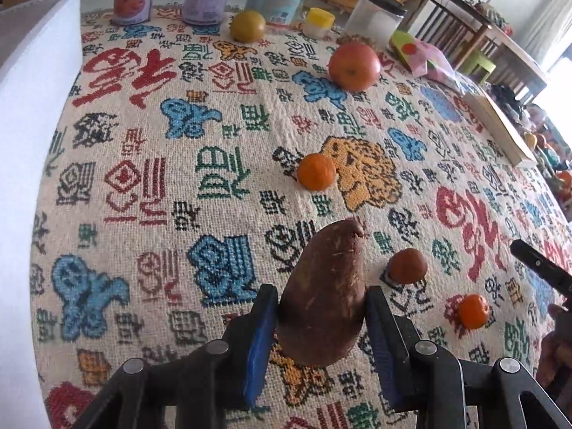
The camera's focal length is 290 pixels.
The sweet potato near <321, 304>: how wide?
=> 3.2cm
How broad is the small orange near <316, 172>?
=> 3.3cm
the depth at the sweet potato near <321, 304>?
=> 10.2cm
